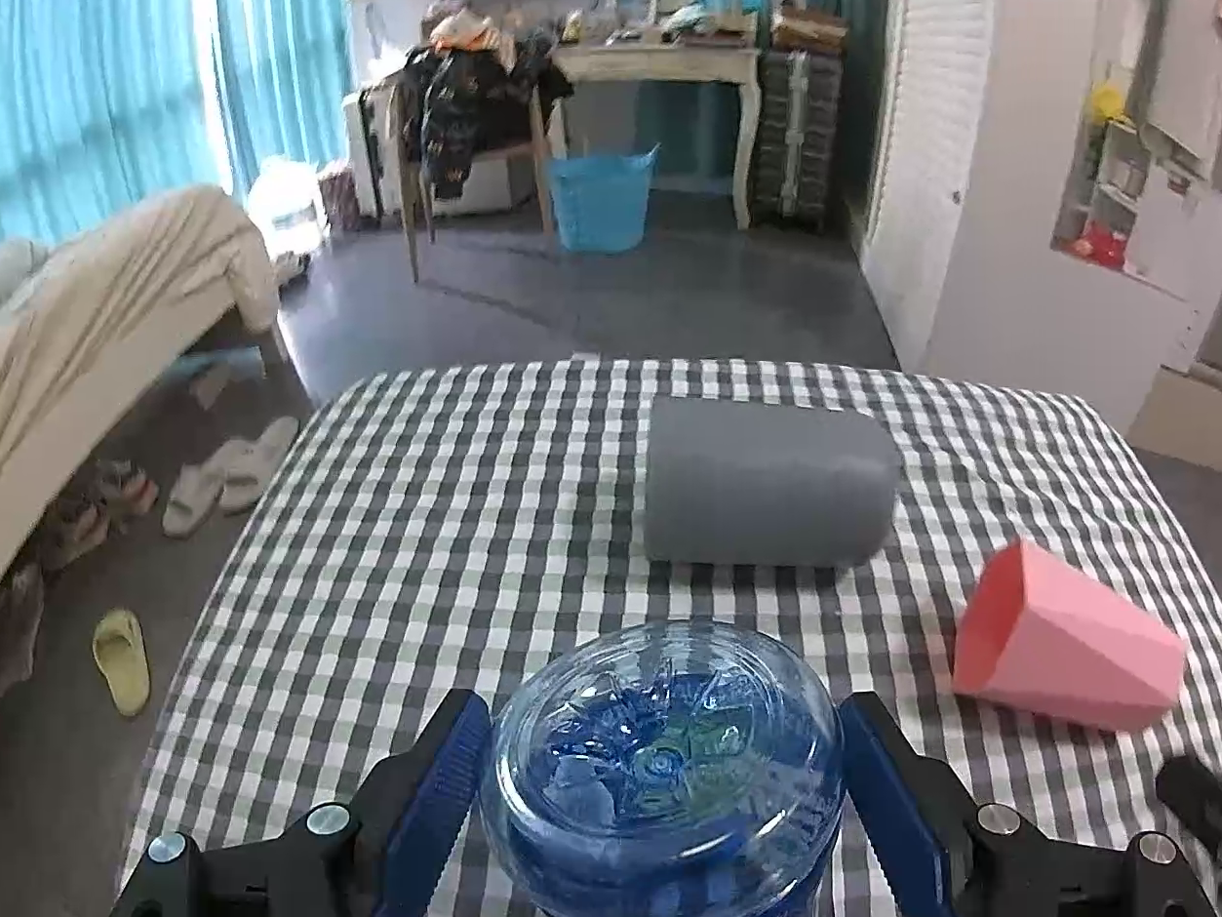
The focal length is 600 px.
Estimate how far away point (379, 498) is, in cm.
29.8
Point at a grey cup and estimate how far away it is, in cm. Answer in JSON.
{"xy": [768, 483], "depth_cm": 22.5}
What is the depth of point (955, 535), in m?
0.286
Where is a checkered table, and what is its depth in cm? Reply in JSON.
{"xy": [451, 541], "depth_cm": 27.8}
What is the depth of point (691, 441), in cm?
22.5
